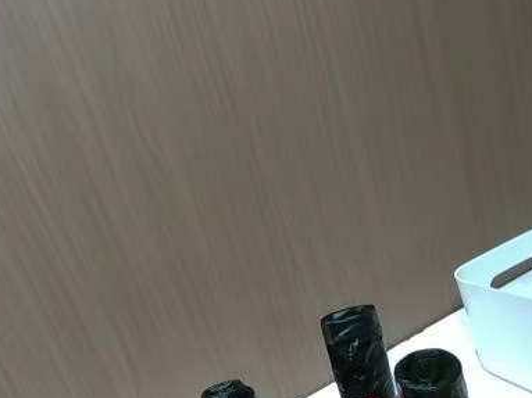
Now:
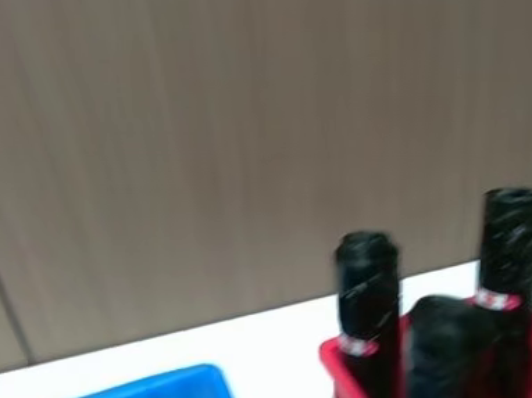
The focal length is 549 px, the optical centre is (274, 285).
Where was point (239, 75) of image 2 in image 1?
[99, 268]
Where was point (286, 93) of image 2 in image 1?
[145, 272]
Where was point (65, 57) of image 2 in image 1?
out of view
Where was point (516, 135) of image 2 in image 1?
[358, 253]
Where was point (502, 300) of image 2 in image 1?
out of view
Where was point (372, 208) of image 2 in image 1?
[253, 347]
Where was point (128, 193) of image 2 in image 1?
[18, 395]
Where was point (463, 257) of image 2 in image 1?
hidden
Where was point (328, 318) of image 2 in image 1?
out of view
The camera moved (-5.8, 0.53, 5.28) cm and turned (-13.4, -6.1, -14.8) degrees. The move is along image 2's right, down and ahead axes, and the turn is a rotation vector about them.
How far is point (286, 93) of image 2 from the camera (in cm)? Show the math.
Match in image 1: (145, 272)
Lens distortion: small
With the camera's turn undone = (145, 272) rotated by (13.4, 6.1, 14.8) degrees = (226, 117)
Disparity in x = 226 - 286 = -60 px
Pixels from centre = 226 - 274 = -48 px
Depth = (focal length · move right - pixels from centre · move ahead) / disparity = (549 · (-5.8) - (-48) · 5.28) / (-60) = (-3184.2 - (-253.44)) / (-60) = -2930.76 / (-60) = 48.8 cm
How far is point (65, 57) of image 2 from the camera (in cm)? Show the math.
Match in image 1: out of view, so can't triangulate
Estimated depth ≈ 42.0 cm
